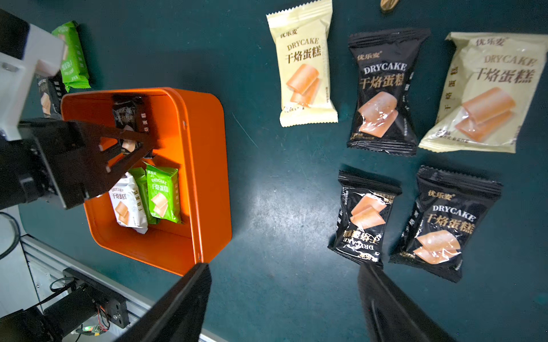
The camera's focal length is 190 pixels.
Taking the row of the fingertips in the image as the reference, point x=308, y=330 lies below it.
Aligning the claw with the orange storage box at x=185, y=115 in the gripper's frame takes 9 centimetres left and 5 centimetres up.
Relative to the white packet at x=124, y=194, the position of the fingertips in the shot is lower.
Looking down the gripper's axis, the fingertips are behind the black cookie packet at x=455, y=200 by 6 centimetres.
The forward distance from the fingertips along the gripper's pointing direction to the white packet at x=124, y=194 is 15 centimetres.
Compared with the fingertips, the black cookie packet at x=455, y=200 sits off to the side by 13 centimetres right.
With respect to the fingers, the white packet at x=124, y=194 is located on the left.
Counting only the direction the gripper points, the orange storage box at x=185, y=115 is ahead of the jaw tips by 12 centimetres.
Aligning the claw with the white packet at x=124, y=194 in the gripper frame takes 21 centimetres left and 6 centimetres down.
